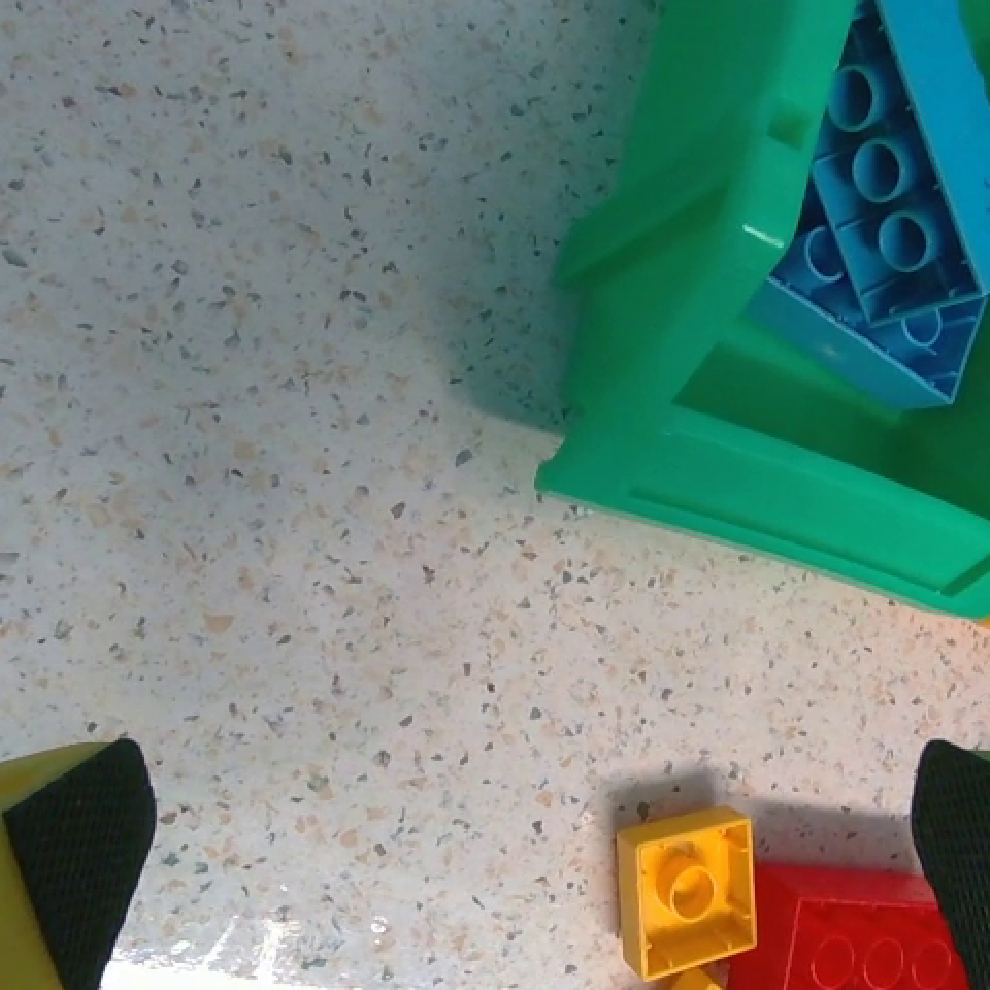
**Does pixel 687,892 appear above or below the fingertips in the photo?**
below

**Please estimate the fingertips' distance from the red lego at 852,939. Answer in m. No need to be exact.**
0.15

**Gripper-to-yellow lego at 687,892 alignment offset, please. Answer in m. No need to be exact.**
0.04 right and 0.10 down

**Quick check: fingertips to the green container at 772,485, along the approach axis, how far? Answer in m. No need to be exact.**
0.08

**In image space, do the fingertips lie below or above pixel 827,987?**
above

